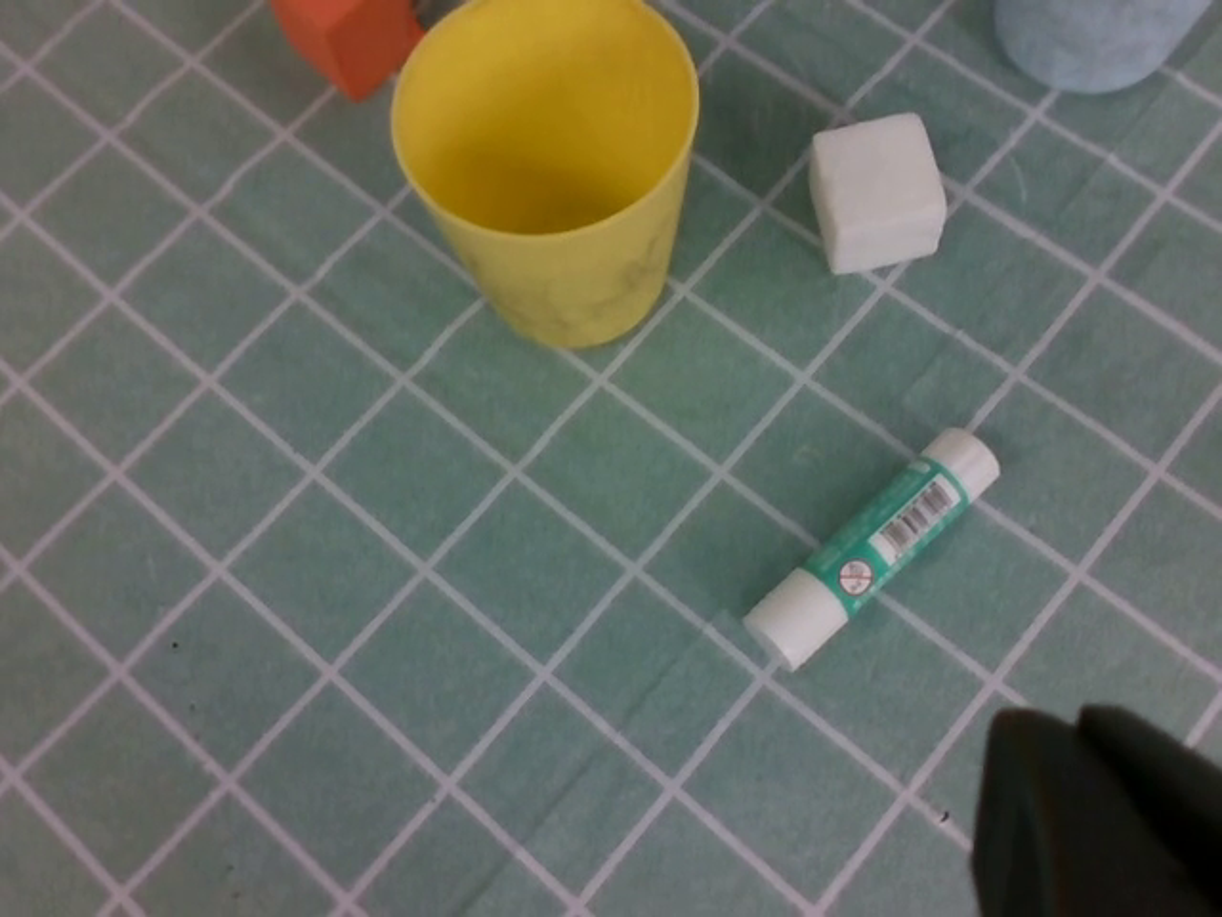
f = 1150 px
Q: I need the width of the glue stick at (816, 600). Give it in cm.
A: Around 1.8 centimetres across.
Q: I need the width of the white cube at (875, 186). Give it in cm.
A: Around 3.6 centimetres across.
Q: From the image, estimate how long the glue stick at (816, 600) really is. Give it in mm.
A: About 84 millimetres.
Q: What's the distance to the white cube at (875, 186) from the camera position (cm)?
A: Looks like 34.6 centimetres.
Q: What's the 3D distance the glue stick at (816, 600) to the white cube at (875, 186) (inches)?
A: They're about 5.0 inches apart.
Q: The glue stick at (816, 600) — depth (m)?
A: The glue stick at (816, 600) sits about 0.313 metres away.
